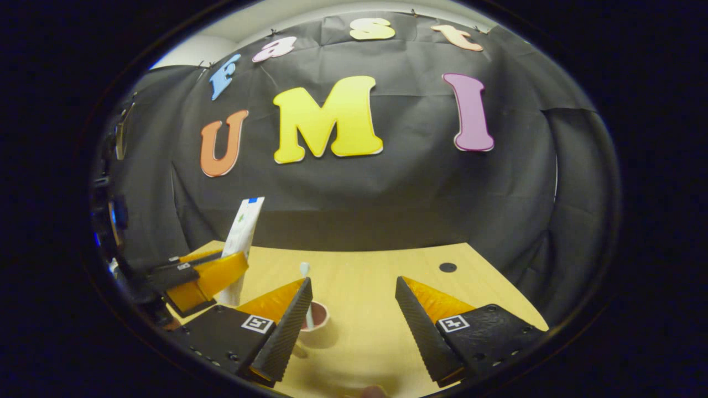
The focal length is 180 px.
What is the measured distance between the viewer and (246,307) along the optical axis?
81 mm

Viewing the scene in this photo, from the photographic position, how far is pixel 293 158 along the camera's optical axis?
1.639ft

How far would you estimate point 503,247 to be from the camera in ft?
1.558

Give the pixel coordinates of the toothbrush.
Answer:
(305, 273)

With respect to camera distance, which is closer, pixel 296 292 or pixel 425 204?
pixel 296 292

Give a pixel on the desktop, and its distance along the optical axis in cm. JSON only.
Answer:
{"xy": [365, 309], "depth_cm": 31.4}

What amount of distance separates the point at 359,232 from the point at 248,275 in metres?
0.387

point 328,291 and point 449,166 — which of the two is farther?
point 449,166

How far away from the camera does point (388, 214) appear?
0.516m

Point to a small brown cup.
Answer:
[316, 319]

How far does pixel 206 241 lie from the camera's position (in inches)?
24.00

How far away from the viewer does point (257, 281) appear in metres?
0.398

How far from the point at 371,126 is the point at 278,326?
503mm

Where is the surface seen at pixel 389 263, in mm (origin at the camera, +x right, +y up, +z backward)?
(102, -203, -495)

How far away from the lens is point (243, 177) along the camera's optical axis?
1.739 feet

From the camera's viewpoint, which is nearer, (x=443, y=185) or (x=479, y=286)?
(x=479, y=286)

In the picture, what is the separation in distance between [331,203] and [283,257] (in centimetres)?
27.2

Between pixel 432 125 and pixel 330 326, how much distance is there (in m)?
0.599

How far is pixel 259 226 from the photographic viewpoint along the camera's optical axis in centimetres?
57.5

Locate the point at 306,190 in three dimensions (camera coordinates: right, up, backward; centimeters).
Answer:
(-14.6, 4.6, -51.5)
